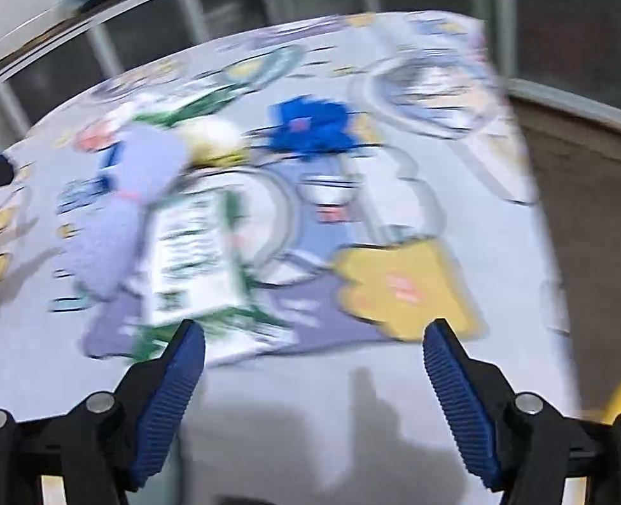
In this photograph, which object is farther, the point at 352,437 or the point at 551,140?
the point at 551,140

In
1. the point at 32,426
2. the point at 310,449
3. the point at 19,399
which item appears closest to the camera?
the point at 32,426

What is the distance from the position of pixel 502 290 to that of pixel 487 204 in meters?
0.076

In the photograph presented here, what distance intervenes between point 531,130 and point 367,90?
3.567 feet

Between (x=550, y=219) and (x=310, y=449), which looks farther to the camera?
(x=550, y=219)

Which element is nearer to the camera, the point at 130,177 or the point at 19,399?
the point at 19,399

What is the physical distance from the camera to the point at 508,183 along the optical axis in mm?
269

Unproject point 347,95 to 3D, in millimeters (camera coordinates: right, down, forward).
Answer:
(40, -169, 397)

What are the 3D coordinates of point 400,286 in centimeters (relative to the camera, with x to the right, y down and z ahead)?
(5.0, 1.9, 21.3)

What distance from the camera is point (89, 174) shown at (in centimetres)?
41.5

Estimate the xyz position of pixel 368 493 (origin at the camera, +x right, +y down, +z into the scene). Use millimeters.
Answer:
(23, 100, 138)

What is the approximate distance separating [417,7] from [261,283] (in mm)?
1374

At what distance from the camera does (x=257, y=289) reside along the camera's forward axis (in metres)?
0.237

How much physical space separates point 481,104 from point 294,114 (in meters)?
0.195

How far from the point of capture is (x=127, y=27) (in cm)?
135.9

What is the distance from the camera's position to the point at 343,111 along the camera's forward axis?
0.333 m

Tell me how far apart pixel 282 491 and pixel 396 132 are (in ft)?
0.940

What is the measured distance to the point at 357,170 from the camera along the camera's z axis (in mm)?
301

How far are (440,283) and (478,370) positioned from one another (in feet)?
0.410

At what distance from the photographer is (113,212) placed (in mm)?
258

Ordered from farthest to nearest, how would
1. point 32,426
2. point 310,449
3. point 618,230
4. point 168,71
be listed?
point 618,230, point 168,71, point 310,449, point 32,426

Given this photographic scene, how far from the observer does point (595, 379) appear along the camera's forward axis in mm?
590

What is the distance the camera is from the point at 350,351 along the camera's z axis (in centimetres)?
19.0
